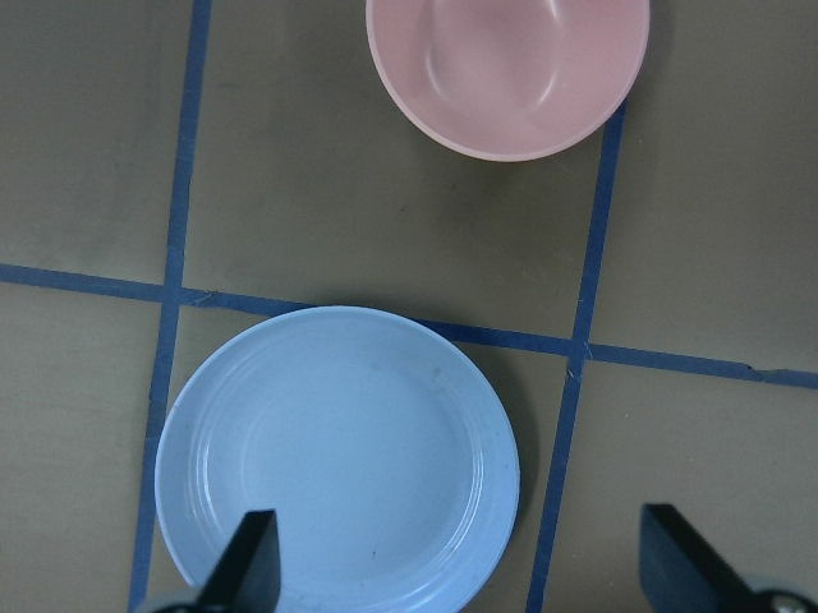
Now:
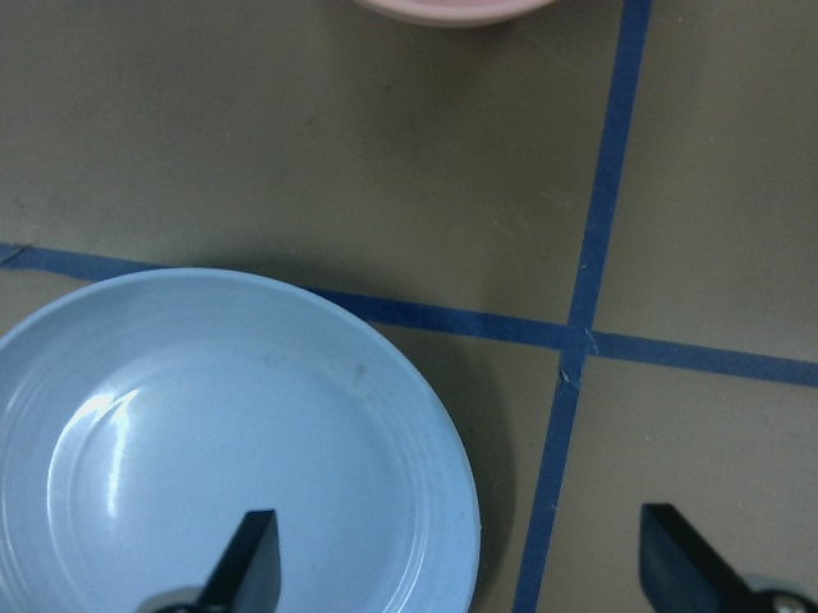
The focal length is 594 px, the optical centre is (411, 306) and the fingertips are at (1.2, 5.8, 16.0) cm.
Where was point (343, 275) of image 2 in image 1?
[423, 308]
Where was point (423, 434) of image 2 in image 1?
[479, 414]
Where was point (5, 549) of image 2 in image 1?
[201, 496]
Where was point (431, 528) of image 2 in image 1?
[484, 476]
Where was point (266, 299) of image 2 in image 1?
[378, 325]
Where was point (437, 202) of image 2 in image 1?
[485, 259]
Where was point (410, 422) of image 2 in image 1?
[471, 405]
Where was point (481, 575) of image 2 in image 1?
[519, 509]
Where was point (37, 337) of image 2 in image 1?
[230, 355]
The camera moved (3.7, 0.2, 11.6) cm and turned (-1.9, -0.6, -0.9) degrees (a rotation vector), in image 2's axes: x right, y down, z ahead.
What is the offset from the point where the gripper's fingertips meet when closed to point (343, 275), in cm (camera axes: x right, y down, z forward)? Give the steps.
Same point in image 1: (423, 308)
Lens distortion: small
With the camera's turn undone = (423, 308) rotated by (1.9, 0.6, 0.9) degrees = (429, 289)
Shift in x = 429 − 343 = 86 px
Pixels from centre = 429 − 411 = 18 px
Depth = (focal length × move right − pixels from centre × move ahead) / shift = (594 × 3.7 − 18 × 11.6) / 86 = (2197.8 − 208.8) / 86 = 1989 / 86 = 23.1 cm
Right of the camera = (x − centre x) × depth / focal length = (343 − 411) × 23.1 / 594 = -2.6 cm
Down from the camera = (y − centre y) × depth / focal length = (275 − 306) × 23.1 / 594 = -1.2 cm
From the fingertips = (right, down, depth) − fingertips = (-2.6, -1.2, 23.1) − (1.2, 5.8, 16.0) = (-3.8, -7.0, 7.1) cm
Between the fingers? no
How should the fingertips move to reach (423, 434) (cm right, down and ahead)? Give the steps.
Same point in image 1: (479, 414)
Lens distortion: small
With the camera's turn undone = (479, 414) rotated by (1.9, 0.6, 0.9) degrees = (483, 395)
Shift in x = 483 − 423 = 60 px
Pixels from centre = 483 − 411 = 72 px
Depth = (focal length × move right − pixels from centre × move ahead) / shift = (594 × 3.7 − 72 × 11.6) / 60 = (2197.8 − 835.2) / 60 = 1362.6 / 60 = 22.7 cm
Right of the camera = (x − centre x) × depth / focal length = (423 − 411) × 22.7 / 594 = 0.5 cm
Down from the camera = (y − centre y) × depth / focal length = (434 − 306) × 22.7 / 594 = 4.9 cm
From the fingertips = (right, down, depth) − fingertips = (0.5, 4.9, 22.7) − (1.2, 5.8, 16.0) = (-0.7, -0.9, 6.7) cm
Between the fingers? no
